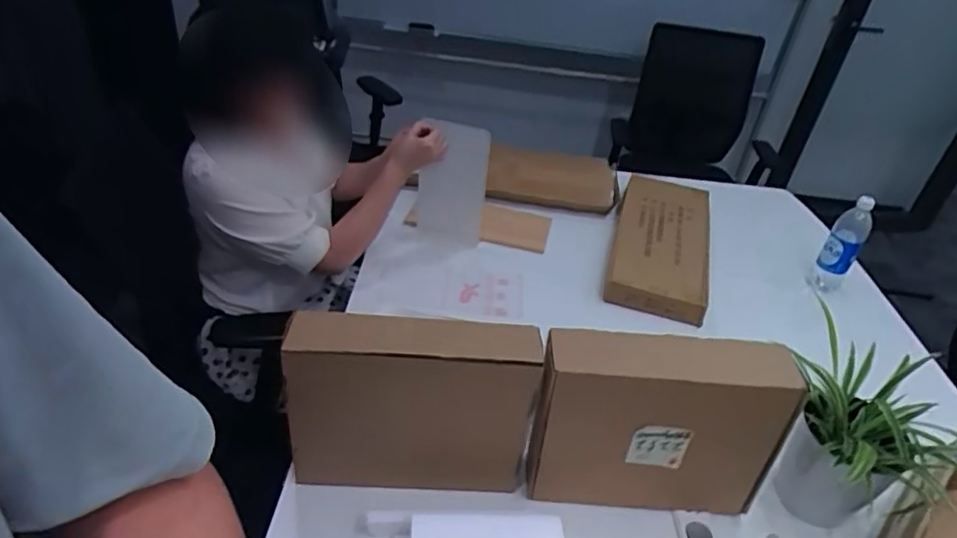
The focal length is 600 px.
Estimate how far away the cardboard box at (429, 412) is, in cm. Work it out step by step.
Edges: (281, 368), (541, 379)
Actual span ≈ 36.5 cm
Span in pixels = √((541 − 281)² + (379 − 368)²) = 260 px
Depth = focal length × actual span / span in pixels = 600 × 36.5 / 260 = 84.2 cm
